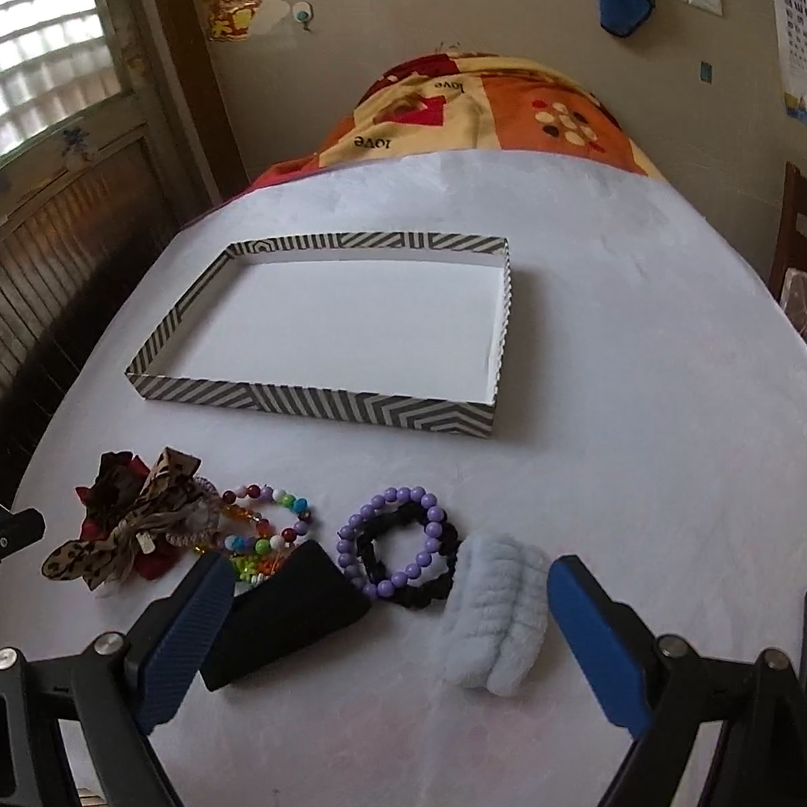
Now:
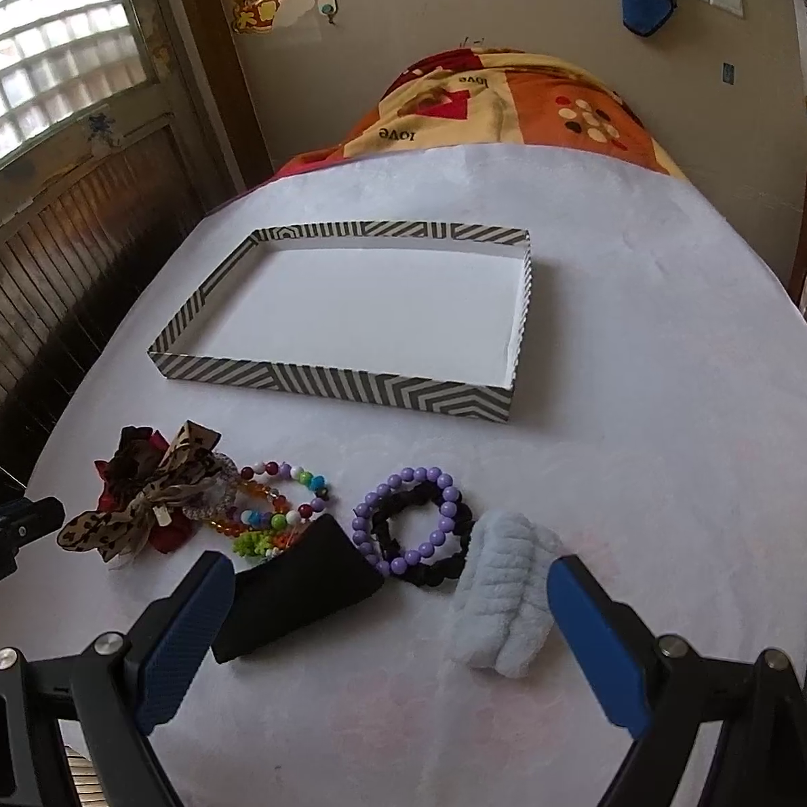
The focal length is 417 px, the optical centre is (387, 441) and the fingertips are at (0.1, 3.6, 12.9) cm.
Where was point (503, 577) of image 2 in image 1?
[492, 599]
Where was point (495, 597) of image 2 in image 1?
[484, 619]
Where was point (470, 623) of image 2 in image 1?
[460, 645]
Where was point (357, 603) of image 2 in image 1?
[344, 627]
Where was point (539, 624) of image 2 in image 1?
[529, 643]
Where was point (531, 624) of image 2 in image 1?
[521, 644]
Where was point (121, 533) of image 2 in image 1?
[106, 561]
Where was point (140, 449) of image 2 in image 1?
[121, 475]
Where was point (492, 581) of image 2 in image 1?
[481, 603]
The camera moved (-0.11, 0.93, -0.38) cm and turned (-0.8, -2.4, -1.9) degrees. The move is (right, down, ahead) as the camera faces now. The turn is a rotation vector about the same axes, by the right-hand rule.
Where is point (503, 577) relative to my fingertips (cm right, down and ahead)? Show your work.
Same point in image 1: (492, 599)
Lens distortion: too large to triangulate
Depth by eye ≈ 18.7 cm
Right of the camera ≈ 5.6 cm
Down from the camera ≈ 6.6 cm
From the fingertips = (right, down, depth) − fingertips = (5.6, 6.6, 18.7) − (0.1, 3.6, 12.9) = (5.5, 3.0, 5.8) cm
Is that point where the fingertips would close? no
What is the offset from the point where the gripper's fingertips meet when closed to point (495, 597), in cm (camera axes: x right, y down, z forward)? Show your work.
Same point in image 1: (484, 619)
Lens distortion: too large to triangulate
Depth by eye ≈ 18.6 cm
Right of the camera ≈ 5.2 cm
Down from the camera ≈ 7.5 cm
From the fingertips = (right, down, depth) − fingertips = (5.2, 7.5, 18.6) − (0.1, 3.6, 12.9) = (5.1, 3.9, 5.7) cm
Is that point where the fingertips would close? no
